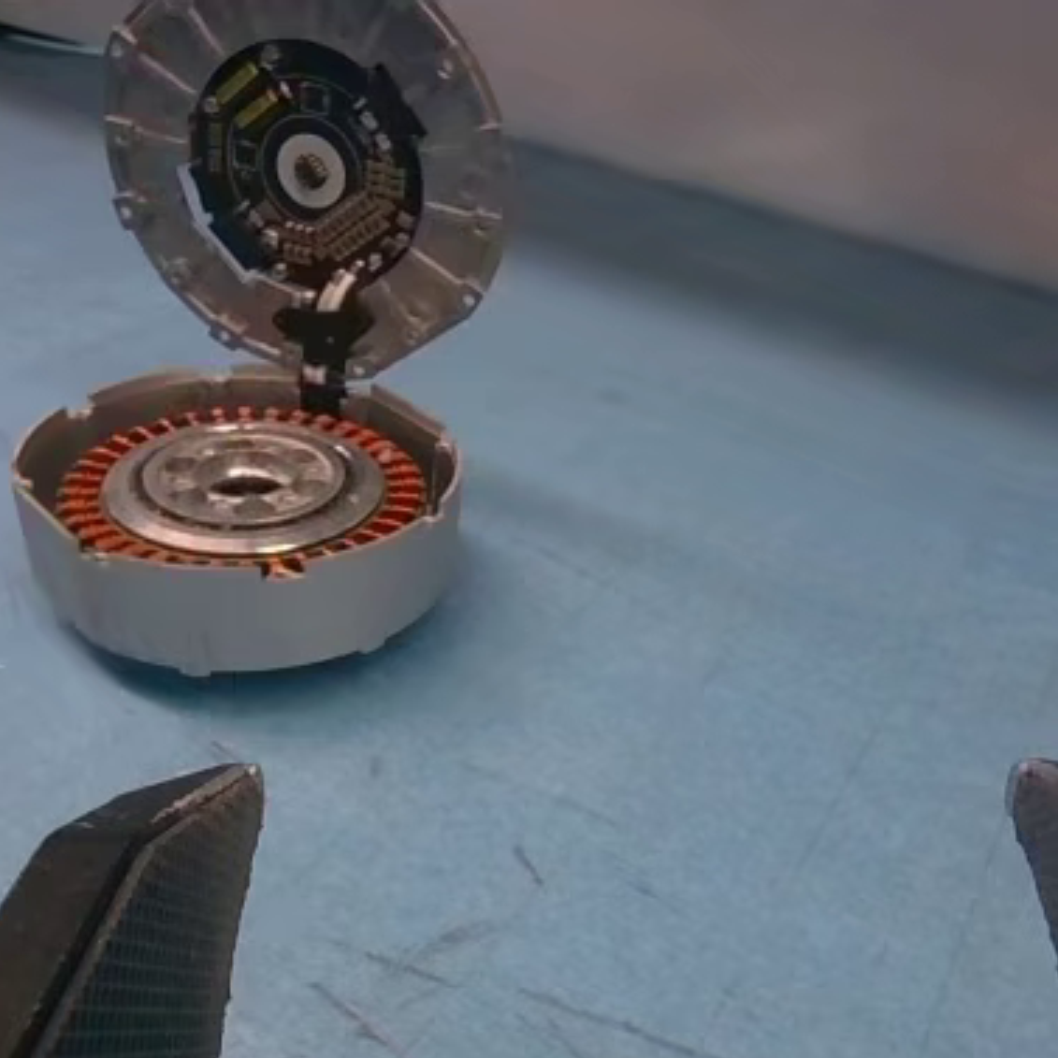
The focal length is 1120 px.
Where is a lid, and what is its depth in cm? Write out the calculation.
Pixel: (304, 147)
Endpoints: (116, 189), (500, 189)
Span in the image = 500 - 116 = 384 px
Real span ≈ 9.1 cm
Distance = focal length · real span / span in the image = 1120 · 9.1 / 384 = 26.5 cm
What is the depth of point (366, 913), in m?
0.192
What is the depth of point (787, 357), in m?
0.420
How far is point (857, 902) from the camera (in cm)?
20.5
